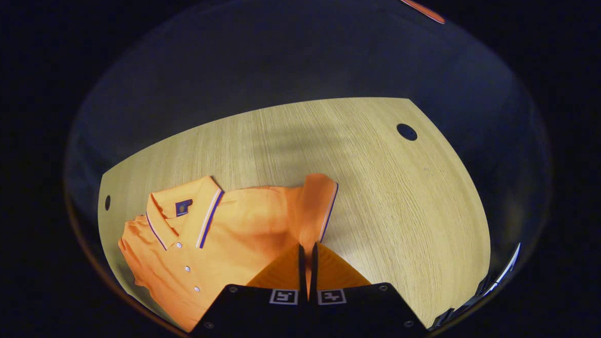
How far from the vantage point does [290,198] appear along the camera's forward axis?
225 millimetres

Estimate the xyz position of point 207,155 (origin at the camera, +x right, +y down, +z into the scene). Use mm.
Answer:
(-175, -31, 272)

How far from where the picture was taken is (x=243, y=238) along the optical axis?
19.4 cm

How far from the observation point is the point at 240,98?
11.03 inches

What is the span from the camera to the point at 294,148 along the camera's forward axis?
0.28 m

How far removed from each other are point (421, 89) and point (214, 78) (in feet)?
1.64

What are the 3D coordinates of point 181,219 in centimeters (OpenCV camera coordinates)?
(-19.3, 8.8, 20.0)

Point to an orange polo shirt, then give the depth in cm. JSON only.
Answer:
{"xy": [222, 239], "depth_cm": 19.0}

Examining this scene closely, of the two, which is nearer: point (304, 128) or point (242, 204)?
point (242, 204)

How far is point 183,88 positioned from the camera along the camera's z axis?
19.9cm

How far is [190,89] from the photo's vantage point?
0.21 m

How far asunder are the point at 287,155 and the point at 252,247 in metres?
0.17

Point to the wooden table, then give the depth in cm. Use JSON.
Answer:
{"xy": [395, 204], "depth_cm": 22.2}

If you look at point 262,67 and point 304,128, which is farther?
point 304,128

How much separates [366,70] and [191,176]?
0.41 meters

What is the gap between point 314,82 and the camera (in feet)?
0.93

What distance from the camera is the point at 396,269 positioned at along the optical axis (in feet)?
0.54

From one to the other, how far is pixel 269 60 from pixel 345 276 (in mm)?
317

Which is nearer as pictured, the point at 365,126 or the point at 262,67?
the point at 262,67
